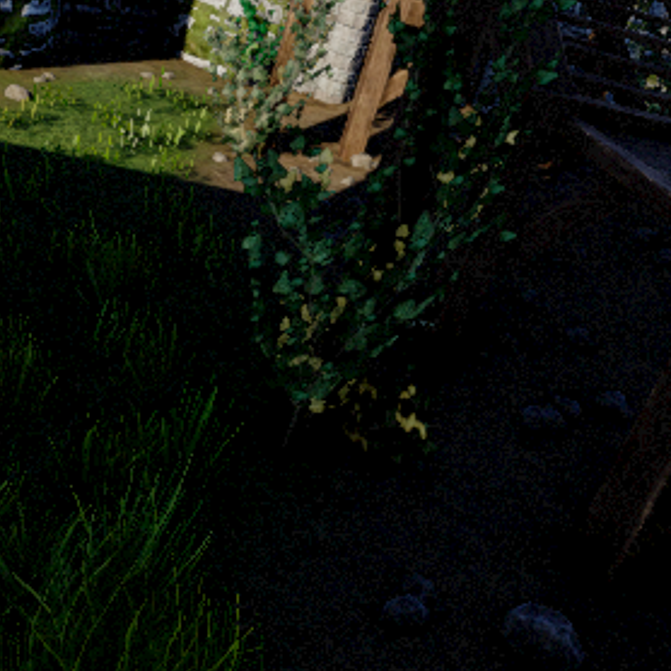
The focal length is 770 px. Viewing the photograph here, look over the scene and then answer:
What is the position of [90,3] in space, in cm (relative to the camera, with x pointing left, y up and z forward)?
(438, 589, 1257)

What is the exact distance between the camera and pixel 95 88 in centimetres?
1098

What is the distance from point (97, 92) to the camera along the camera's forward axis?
1082 cm

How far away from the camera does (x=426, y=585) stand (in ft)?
13.5

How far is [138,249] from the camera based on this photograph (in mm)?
6717

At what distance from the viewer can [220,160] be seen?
32.4ft

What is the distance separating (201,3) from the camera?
43.4ft

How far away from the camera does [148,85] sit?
11843mm

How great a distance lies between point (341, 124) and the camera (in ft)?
41.1

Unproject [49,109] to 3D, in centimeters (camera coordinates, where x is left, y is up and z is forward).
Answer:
(386, 304, 972)

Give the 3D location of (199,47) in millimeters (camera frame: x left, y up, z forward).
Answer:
(2581, 5414, 13542)

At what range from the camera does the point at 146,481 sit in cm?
421
